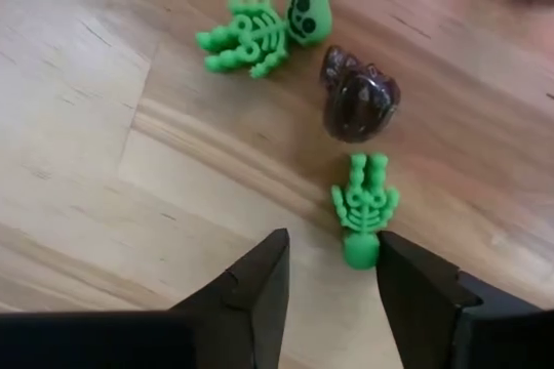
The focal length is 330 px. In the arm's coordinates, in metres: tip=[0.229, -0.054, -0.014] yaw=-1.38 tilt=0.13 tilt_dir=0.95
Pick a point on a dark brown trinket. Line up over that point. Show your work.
Dark brown trinket: at (360, 100)
Where the gripper would land: (337, 240)
Gap right in the picture ≈ 0.004 m
Gap up in the picture ≈ 0.045 m
Picture right, in the arm's axes = (cos(yaw), sin(yaw)) = (cos(-1.38), sin(-1.38)) = (0.190, -0.982)
Picture up, in the arm's axes = (-sin(yaw), cos(yaw)) = (0.982, 0.190)
Move = gap right × picture right + gap up × picture up = 0.004 × (0.190, -0.982) + 0.045 × (0.982, 0.190) = (0.045, 0.005) m
Goal = tip + move = (0.229, -0.054) + (0.045, 0.005) = (0.274, -0.049) m
Length of the move = √(0.045² + 0.005²) = 0.045 m
Lined up to begin with (within 0.02 m)? 0.045 ≥ 0.02, so no
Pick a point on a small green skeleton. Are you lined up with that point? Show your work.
Small green skeleton: at (363, 207)
Where the gripper would land: (337, 240)
Gap right in the picture ≈ 0.006 m
Gap up in the picture ≈ 0.016 m
Picture right, in the arm's axes = (cos(yaw), sin(yaw)) = (cos(-1.38), sin(-1.38)) = (0.190, -0.982)
Picture up, in the arm's axes = (-sin(yaw), cos(yaw)) = (0.982, 0.190)
Move = gap right × picture right + gap up × picture up = 0.006 × (0.190, -0.982) + 0.016 × (0.982, 0.190) = (0.017, -0.003) m
Goal = tip + move = (0.229, -0.054) + (0.017, -0.003) = (0.246, -0.057) m
Length of the move = √(0.017² + (-0.003)²) = 0.017 m
Lined up (within 0.02 m)? 0.017 < 0.02, so yes
